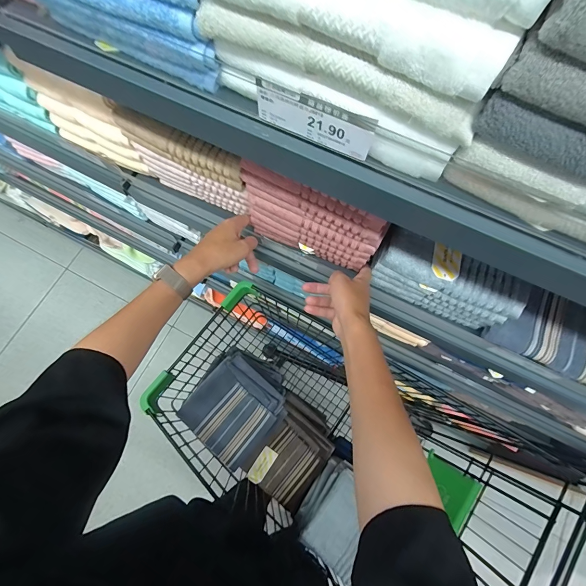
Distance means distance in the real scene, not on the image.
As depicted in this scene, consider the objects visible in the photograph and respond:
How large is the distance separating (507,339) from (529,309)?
56 millimetres

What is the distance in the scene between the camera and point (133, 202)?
80.5 centimetres

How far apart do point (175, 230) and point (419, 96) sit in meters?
0.727

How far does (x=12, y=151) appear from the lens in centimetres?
92.2

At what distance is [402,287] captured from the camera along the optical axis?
483 mm

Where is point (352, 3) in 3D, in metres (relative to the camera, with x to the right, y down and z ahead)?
(0.033, -0.162, 0.179)

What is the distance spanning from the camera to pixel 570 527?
0.522m

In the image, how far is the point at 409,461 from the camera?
0.885 feet

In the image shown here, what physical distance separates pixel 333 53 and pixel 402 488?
1.061ft

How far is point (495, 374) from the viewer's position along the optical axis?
0.614 metres

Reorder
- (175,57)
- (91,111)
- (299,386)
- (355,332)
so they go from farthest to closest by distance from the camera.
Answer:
1. (299,386)
2. (91,111)
3. (355,332)
4. (175,57)

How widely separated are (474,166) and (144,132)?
1.323ft

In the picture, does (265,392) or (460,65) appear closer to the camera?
(460,65)

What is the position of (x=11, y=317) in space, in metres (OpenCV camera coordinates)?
(-1.436, 0.126, 1.629)

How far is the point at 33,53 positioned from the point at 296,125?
329 millimetres

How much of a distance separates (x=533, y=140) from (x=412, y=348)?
65.5 centimetres

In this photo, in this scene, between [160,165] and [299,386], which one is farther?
[299,386]

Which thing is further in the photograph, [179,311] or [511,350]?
[179,311]

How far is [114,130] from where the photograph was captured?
18.84 inches

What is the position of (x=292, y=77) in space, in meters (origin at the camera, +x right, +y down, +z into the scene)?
(0.000, -0.161, 0.238)

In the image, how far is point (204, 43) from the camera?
0.833 feet

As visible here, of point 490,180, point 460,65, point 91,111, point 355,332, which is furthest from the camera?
point 91,111

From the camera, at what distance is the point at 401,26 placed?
17.6cm
